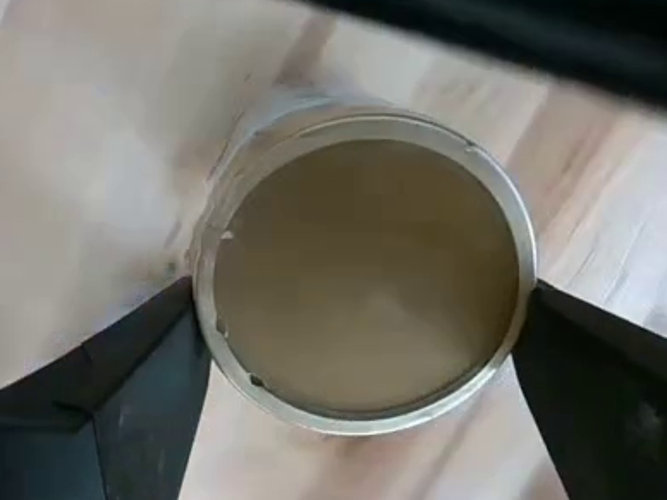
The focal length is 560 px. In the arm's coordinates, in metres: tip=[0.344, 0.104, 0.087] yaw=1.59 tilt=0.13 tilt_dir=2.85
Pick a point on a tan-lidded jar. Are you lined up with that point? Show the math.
Tan-lidded jar: at (363, 282)
Where the gripper would land: (362, 299)
Gap right in the image ≈ -0.002 m
Gap up in the image ≈ 0.008 m
Image right, in the arm's axes = (cos(yaw), sin(yaw)) = (cos(1.59), sin(1.59)) = (-0.019, 1.000)
Image up, in the arm's axes = (-sin(yaw), cos(yaw)) = (-1.000, -0.019)
Move = gap right × image right + gap up × image up = -0.002 × (-0.019, 1.000) + 0.008 × (-1.000, -0.019) = (-0.008, -0.002) m
Target = tip + move = (0.344, 0.104) + (-0.008, -0.002) = (0.336, 0.102) m
Distance to move = √((-0.008)² + (-0.002)²) = 0.008 m
Lined up (within 0.02 m)? 0.008 < 0.02, so yes
